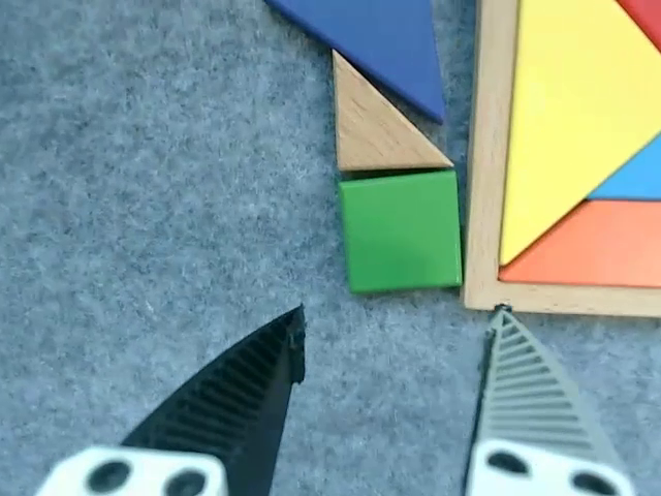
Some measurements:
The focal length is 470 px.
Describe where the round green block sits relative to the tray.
The green block is square rather than round, and it sits just left of the tray's lower-left corner.
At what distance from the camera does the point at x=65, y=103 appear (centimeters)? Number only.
15.2
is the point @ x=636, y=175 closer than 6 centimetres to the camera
No
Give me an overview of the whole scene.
A gripper with two ribbed, pointed fingers is open over a grey felt-like surface. A wooden-framed tray on the right holds brightly coloured puzzle pieces. To the left of the tray lie a dark blue piece, a plain wooden triangle and a green square.
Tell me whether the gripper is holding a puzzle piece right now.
No, there is nothing between the gripper's fingers.
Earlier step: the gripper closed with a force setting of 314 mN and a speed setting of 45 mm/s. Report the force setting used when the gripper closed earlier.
The force setting was 314 mN.
